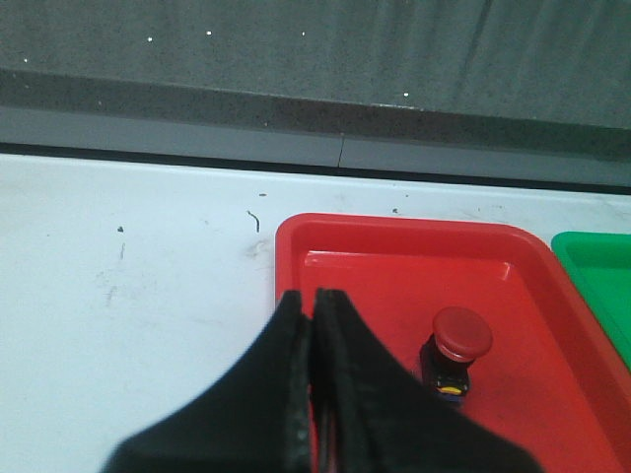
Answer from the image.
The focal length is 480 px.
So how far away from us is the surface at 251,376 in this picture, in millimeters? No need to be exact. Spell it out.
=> seventy-nine millimetres
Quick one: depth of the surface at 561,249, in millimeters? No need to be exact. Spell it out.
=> four hundred seventy millimetres
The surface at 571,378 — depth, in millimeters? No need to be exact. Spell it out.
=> three hundred eighty-nine millimetres
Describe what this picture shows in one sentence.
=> A dark gripper reaches over a white surface toward a red tray holding a small dark object with a round red top, with part of a green tray at the right edge.
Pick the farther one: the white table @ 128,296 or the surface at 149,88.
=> the surface at 149,88
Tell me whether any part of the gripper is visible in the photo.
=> Yes, it is.
